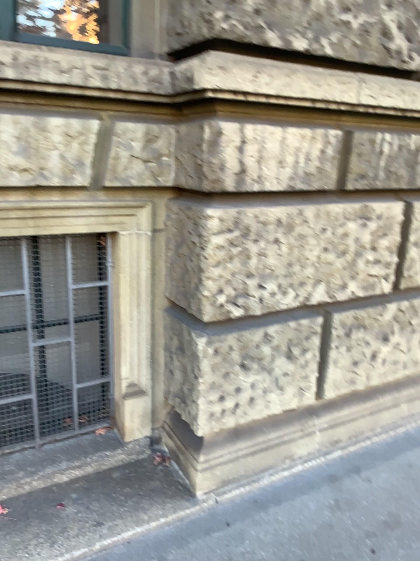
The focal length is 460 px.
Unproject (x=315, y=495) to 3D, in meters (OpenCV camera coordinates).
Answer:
(0.48, 1.01, 2.11)

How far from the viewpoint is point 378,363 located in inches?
95.0

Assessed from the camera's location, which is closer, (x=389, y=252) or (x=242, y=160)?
(x=242, y=160)

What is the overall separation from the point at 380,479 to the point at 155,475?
108 centimetres

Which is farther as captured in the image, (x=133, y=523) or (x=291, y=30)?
(x=133, y=523)

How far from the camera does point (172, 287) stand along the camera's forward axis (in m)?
2.06

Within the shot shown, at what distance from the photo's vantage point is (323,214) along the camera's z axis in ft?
6.45

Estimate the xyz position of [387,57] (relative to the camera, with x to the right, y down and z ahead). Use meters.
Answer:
(0.74, -0.91, 1.93)

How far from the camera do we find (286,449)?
7.27 feet

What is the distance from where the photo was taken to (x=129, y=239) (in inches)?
77.5

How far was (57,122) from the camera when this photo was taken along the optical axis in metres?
1.65

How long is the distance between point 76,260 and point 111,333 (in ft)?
1.22

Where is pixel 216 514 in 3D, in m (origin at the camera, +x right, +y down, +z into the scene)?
(0.03, 1.03, 1.97)

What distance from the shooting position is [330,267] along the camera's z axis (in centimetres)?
206

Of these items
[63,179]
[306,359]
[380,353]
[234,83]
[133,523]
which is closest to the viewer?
[234,83]

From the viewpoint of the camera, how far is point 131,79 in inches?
66.9

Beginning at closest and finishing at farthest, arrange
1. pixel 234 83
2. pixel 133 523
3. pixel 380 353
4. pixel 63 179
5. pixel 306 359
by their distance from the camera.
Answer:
1. pixel 234 83
2. pixel 63 179
3. pixel 133 523
4. pixel 306 359
5. pixel 380 353

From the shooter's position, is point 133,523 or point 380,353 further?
point 380,353

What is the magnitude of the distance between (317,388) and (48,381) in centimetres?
127

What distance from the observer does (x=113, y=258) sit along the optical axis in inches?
79.2

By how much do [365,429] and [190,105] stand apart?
1.87 meters

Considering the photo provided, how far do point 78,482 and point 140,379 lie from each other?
1.68 feet

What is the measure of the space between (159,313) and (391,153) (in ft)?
4.22
